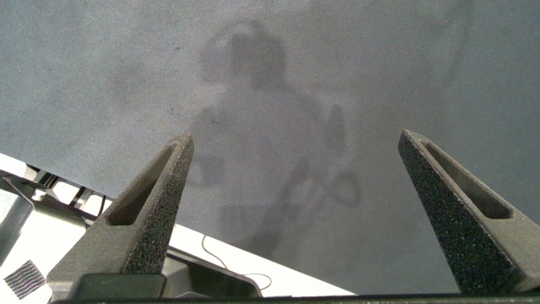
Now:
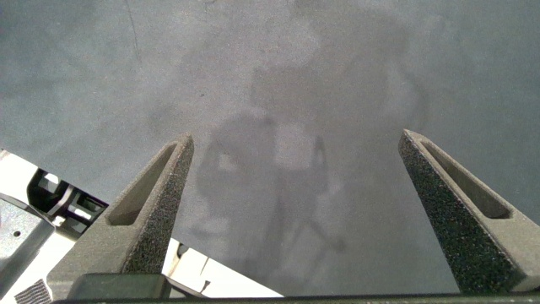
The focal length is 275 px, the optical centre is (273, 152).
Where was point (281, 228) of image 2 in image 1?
[285, 203]
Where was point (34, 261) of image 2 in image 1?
[17, 242]
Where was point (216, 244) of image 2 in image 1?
[212, 222]
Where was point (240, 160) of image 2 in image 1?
[233, 129]
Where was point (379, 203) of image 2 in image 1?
[398, 172]
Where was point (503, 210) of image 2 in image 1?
on the gripper
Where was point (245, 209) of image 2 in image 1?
[243, 184]
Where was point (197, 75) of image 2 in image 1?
[167, 20]
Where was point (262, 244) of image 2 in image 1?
[264, 220]
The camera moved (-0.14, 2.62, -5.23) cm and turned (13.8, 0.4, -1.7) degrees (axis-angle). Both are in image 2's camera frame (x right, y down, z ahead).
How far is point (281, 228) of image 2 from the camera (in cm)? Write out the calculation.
Same point in image 1: (285, 203)
Lens distortion: small
Corrected for the turn = (285, 203) rotated by (-13.8, -0.4, 1.7) degrees = (281, 277)
Disparity in y = 277 - 228 = 49 px
Pixels from centre = 277 - 152 = 125 px
Depth = (focal length * move down - pixels from centre * move ahead) / disparity = (275 * 2.62 - 125 * (-5.23)) / 49 = (720.5 - (-653.75)) / 49 = 1374.25 / 49 = 28.0 cm
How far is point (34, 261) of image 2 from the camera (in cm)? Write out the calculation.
Same point in image 1: (17, 242)
Lens distortion: small
Corrected for the turn = (17, 242) rotated by (-13.8, -0.4, 1.7) degrees = (-21, 315)
Disparity in x = -21 - 34 = -55 px
Pixels from centre = -21 - 273 = -294 px
Depth = (focal length * move right - pixels from centre * move ahead) / disparity = (275 * (-0.14) - (-294) * (-5.23)) / (-55) = (-38.5 - 1537.62) / (-55) = -1576.12 / (-55) = 28.7 cm
